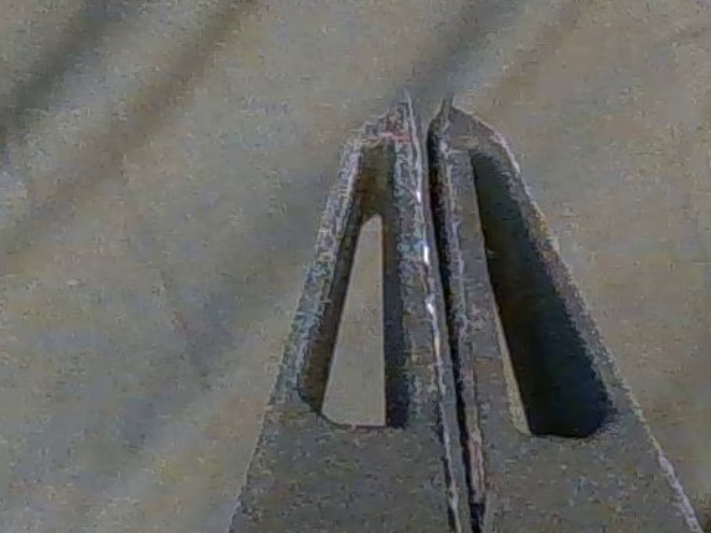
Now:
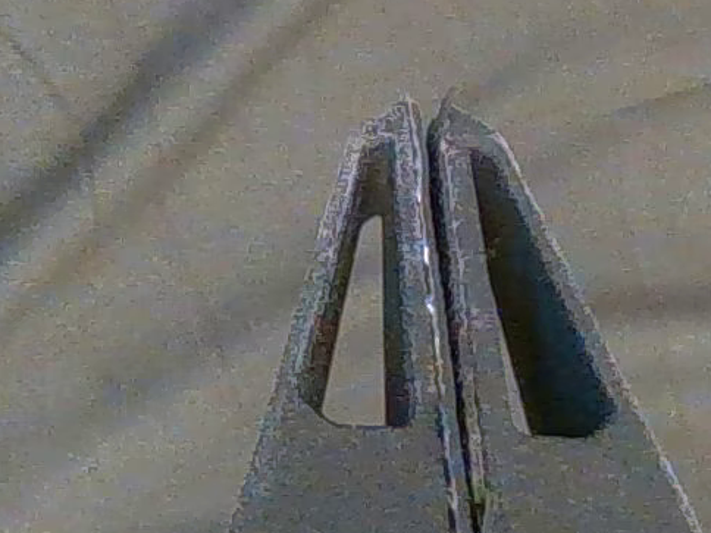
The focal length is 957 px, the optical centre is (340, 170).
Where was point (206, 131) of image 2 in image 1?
[174, 84]
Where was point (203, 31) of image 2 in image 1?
out of view
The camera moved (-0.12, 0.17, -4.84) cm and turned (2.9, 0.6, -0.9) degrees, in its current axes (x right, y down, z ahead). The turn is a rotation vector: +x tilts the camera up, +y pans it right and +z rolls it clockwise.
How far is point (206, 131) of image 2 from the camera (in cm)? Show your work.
In image 1: (174, 84)
Lens distortion: small
Corrected for the turn = (174, 84) rotated by (-2.9, -0.6, 0.9) degrees = (165, 130)
Parallax in x = 165 - 206 = -41 px
Pixels from centre = 165 - 340 = -175 px
Depth = (focal length * move right - pixels from centre * move ahead) / parallax = (957 * (-0.12) - (-175) * (-4.84)) / (-41) = (-114.84 - 847) / (-41) = -961.84 / (-41) = 23.5 cm
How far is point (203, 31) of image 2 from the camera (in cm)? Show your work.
In image 1: out of view, so can't triangulate
Depth: about 23.0 cm
